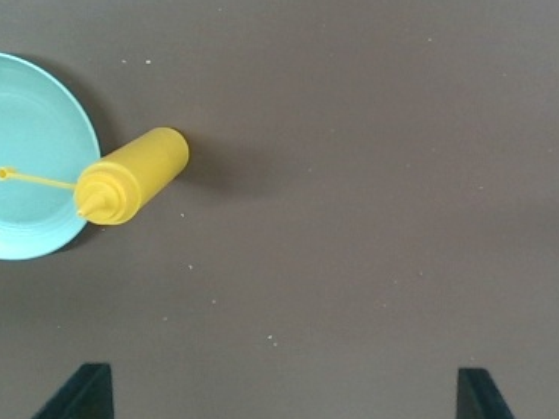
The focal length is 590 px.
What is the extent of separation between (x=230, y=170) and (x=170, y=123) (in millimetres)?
70

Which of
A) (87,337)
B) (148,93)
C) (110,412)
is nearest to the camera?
(110,412)

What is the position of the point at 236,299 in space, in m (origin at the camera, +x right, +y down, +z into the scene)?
(-0.042, 0.089, 0.601)

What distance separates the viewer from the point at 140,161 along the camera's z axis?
454 millimetres

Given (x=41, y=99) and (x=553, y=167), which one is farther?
(x=41, y=99)

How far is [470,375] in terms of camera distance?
0.472 feet

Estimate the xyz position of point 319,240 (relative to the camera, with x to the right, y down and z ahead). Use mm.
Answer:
(40, 29, 569)

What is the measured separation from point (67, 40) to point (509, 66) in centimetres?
39.8

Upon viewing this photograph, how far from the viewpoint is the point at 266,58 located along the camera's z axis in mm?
522

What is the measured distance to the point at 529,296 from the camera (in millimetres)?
558

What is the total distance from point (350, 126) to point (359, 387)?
0.273m

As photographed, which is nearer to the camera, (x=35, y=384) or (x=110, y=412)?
(x=110, y=412)

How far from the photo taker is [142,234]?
0.593 metres

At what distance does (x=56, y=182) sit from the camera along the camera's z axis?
571 mm

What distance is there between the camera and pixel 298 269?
22.92 inches

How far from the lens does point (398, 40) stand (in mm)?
500

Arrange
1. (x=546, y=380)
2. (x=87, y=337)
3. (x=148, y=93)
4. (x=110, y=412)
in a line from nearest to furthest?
(x=110, y=412), (x=148, y=93), (x=546, y=380), (x=87, y=337)

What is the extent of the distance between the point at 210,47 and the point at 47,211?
0.745 ft

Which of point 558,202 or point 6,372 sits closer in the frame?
point 558,202

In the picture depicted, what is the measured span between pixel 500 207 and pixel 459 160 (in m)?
0.060

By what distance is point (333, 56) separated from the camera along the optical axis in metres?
0.513

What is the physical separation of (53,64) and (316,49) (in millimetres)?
243

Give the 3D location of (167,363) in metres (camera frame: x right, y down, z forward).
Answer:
(-0.115, 0.159, 0.635)
